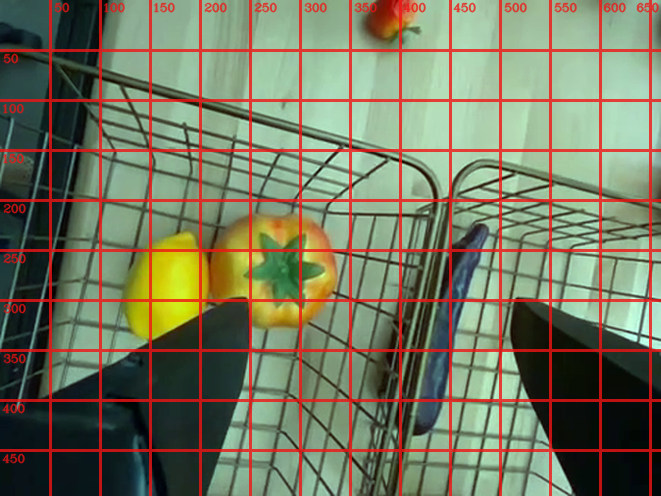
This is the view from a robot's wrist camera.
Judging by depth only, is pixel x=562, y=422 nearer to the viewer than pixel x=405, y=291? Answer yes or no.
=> Yes
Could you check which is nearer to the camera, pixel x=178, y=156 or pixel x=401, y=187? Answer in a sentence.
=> In this photo, of pixel x=178, y=156 and pixel x=401, y=187, the one closer to the camera is pixel x=178, y=156.
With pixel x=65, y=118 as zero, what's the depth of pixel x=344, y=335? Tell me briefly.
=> The difference in camera distance, pixel x=344, y=335 minus pixel x=65, y=118, is 0.055m.
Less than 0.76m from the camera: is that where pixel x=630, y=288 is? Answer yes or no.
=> Yes
